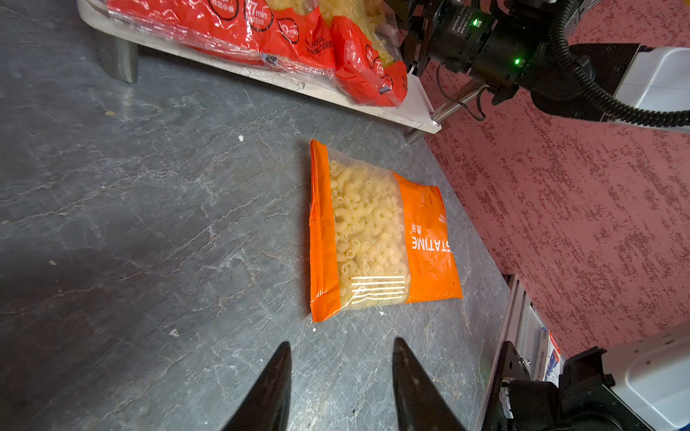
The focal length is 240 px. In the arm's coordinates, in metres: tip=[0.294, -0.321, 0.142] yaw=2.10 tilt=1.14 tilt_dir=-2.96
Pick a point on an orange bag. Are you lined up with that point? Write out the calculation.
Orange bag: at (382, 259)
Going straight down, the gripper lands at: (237, 365)
Offset right in the image ≈ 0.129 m
Offset up in the image ≈ 0.098 m
Image right, in the arm's axes = (cos(yaw), sin(yaw)) = (cos(2.10), sin(2.10)) = (-0.505, 0.863)
Image up, in the arm's axes = (-sin(yaw), cos(yaw)) = (-0.863, -0.505)
Move = offset right × image right + offset up × image up = 0.129 × (-0.505, 0.863) + 0.098 × (-0.863, -0.505) = (-0.150, 0.062) m
New position = tip + move = (0.294, -0.321) + (-0.150, 0.062) = (0.144, -0.259) m
Distance to move = √((-0.150)² + 0.062²) = 0.162 m
Lined up (within 0.02 m)? 0.162 ≥ 0.02, so no
